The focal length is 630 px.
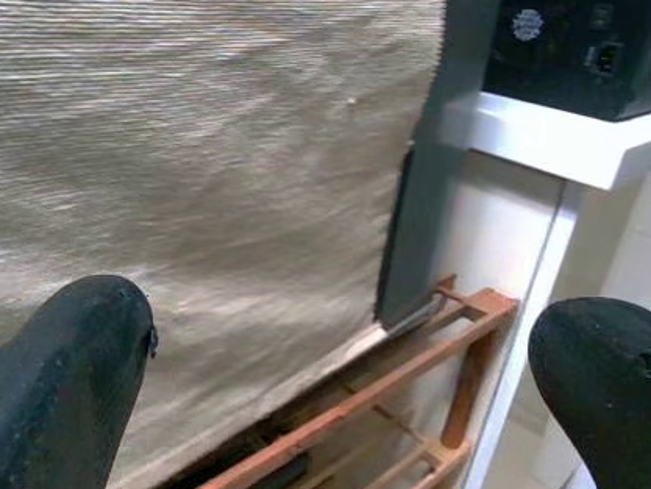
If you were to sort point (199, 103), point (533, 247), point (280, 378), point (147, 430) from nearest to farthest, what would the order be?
point (199, 103) → point (147, 430) → point (280, 378) → point (533, 247)

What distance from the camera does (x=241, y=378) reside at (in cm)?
34.2

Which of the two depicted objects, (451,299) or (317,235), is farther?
(451,299)

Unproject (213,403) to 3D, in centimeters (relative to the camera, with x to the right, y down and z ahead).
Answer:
(-6.2, 8.7, 33.2)

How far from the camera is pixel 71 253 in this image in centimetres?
23.5

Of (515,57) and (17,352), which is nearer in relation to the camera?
(17,352)

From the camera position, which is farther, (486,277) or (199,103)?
(486,277)

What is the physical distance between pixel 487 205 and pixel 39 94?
0.471 metres

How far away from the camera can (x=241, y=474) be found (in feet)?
1.193

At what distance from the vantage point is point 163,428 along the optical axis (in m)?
0.309

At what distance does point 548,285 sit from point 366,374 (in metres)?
0.214

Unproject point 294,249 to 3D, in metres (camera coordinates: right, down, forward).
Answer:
(-0.018, 0.002, 0.340)

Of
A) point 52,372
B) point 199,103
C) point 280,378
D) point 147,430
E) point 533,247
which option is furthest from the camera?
point 533,247

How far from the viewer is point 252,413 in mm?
361

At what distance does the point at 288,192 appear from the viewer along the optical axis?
1.032 ft

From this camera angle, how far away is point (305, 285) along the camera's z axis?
14.20 inches

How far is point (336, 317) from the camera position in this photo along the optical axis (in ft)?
1.313

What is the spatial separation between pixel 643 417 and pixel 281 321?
0.932ft

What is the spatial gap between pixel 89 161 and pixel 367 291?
0.779 ft

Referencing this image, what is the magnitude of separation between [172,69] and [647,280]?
93.6 cm

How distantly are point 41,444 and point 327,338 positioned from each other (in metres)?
0.339

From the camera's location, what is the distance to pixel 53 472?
66 mm

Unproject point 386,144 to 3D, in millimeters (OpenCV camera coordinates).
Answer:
(35, -59, 366)
